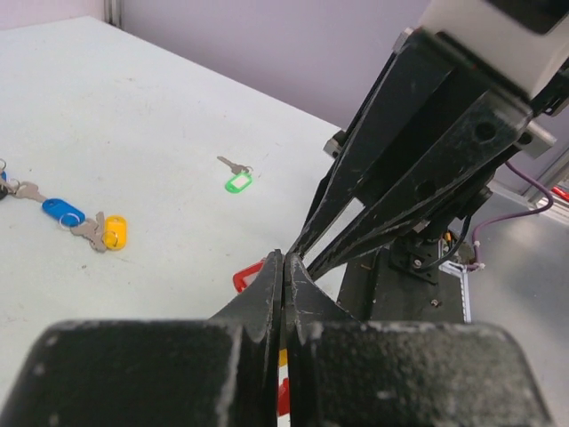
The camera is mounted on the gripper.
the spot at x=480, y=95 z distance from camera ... 0.131 metres
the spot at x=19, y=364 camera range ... 0.265 metres
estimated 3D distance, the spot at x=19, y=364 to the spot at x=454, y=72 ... 0.346 metres
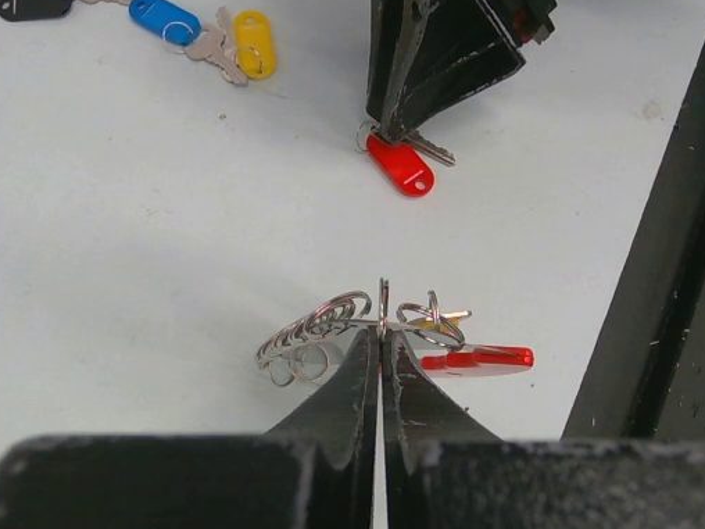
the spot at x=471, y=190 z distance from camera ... 0.307 metres
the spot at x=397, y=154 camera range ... 0.310 metres
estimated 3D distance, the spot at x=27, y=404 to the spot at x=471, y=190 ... 0.265 metres
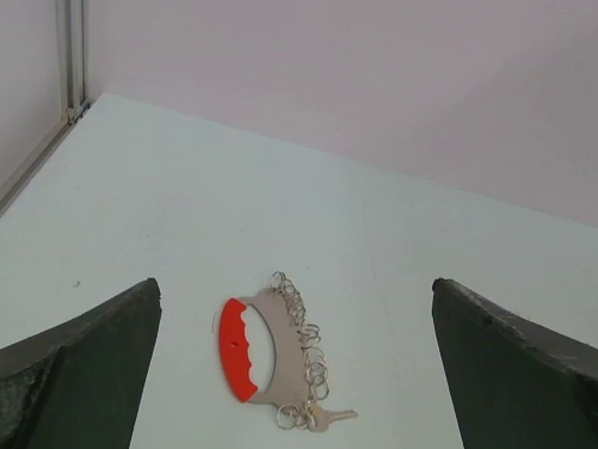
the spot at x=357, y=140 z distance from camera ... 0.749 metres
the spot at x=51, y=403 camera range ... 0.084 metres
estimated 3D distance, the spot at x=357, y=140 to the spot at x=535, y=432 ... 0.688 metres
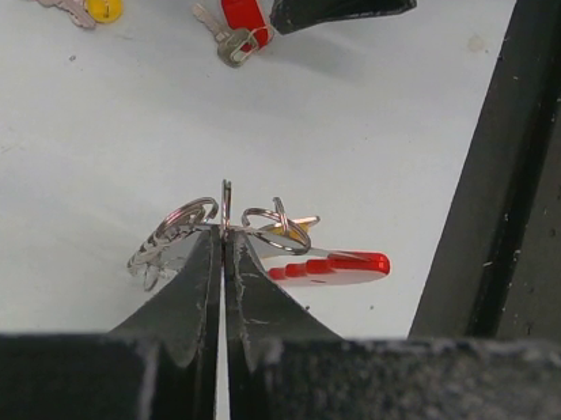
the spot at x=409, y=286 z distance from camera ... 0.307 metres
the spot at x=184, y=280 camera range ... 0.105 metres
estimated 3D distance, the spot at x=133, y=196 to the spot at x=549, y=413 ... 0.286 metres
